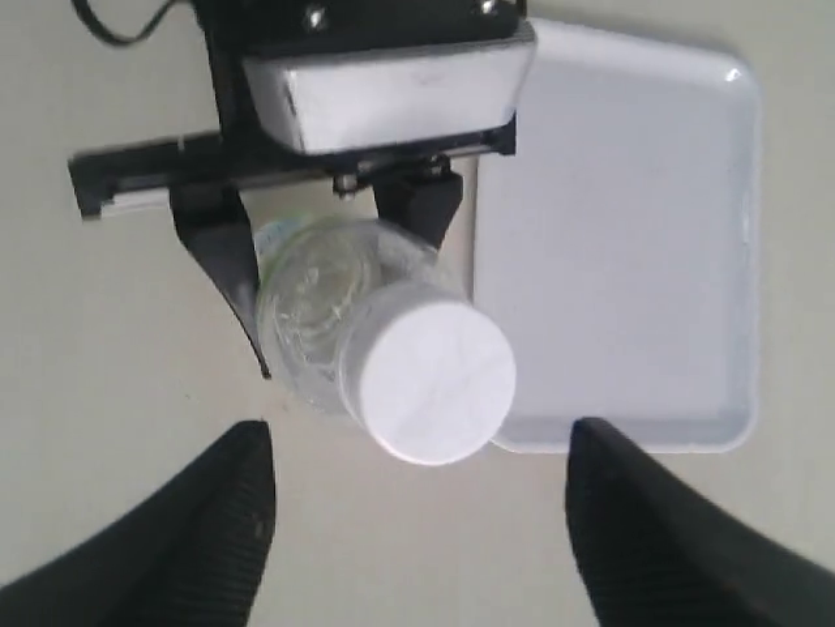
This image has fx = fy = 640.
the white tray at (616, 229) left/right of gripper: right
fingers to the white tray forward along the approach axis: 30.4cm
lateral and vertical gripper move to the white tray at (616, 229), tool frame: right: 13.2cm and down: 3.7cm
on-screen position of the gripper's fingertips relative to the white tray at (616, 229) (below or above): below
